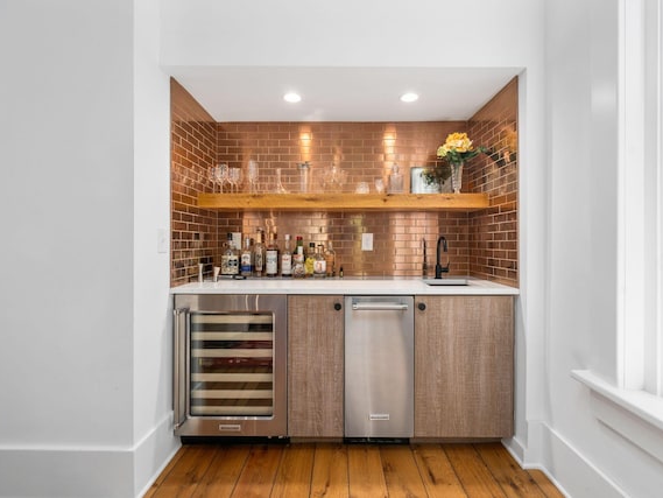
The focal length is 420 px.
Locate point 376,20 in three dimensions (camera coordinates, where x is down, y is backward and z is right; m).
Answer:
(-1.18, -2.18, 0.24)

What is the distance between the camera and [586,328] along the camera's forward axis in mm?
1816

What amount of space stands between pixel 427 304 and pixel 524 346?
0.54 metres

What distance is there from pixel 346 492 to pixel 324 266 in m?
1.48

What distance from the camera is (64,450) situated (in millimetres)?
1915

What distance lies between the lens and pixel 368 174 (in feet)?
10.2

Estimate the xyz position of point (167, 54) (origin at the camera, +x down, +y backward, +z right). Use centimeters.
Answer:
(-100, -219, -84)

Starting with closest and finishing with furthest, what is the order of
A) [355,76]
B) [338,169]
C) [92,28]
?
[92,28] < [355,76] < [338,169]

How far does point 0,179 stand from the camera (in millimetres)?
1919

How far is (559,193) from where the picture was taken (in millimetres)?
2031

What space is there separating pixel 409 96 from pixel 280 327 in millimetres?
1569

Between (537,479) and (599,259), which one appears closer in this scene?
(599,259)

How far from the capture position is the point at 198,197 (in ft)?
8.77

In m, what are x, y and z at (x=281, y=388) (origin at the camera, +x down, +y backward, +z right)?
(0.76, -2.29, -0.27)

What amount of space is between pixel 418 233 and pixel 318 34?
1.52 metres

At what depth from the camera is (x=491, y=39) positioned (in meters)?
2.16

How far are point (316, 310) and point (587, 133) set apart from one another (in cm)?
154

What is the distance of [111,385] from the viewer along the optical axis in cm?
192

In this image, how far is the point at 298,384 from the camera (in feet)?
7.52

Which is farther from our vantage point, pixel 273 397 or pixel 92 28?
pixel 273 397

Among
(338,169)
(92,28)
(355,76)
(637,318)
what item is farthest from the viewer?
(338,169)

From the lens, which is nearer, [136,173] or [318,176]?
[136,173]

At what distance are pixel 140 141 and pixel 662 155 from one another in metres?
2.13
